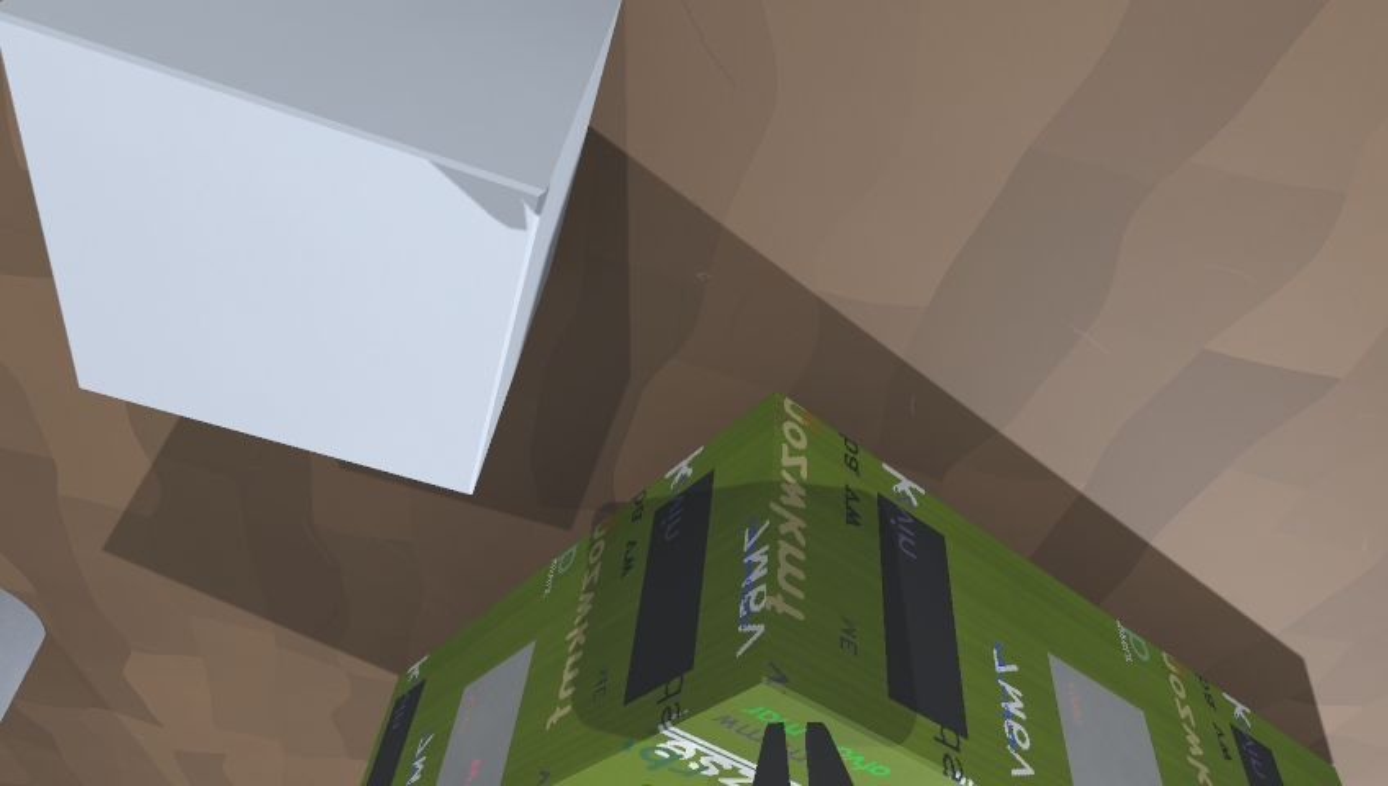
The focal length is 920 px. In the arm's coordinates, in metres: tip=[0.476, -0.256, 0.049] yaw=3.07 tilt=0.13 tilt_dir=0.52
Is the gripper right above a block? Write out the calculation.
Block: pixel (306, 205)
Where the gripper would land: (804, 260)
Error right in the picture ≈ -0.059 m
Error up in the picture ≈ 0.047 m
Picture right, in the arm's axes = (cos(yaw), sin(yaw)) = (cos(3.07), sin(3.07)) = (-0.997, 0.072)
Picture up, in the arm's axes = (-sin(yaw), cos(yaw)) = (-0.072, -0.997)
Move = error right × picture right + error up × picture up = -0.059 × (-0.997, 0.072) + 0.047 × (-0.072, -0.997) = (0.055, -0.051) m
New position = tip + move = (0.476, -0.256) + (0.055, -0.051) = (0.531, -0.307) m
Distance to move = √(0.055² + (-0.051)²) = 0.075 m
Lined up (within 0.02 m)? 0.075 ≥ 0.02, so no
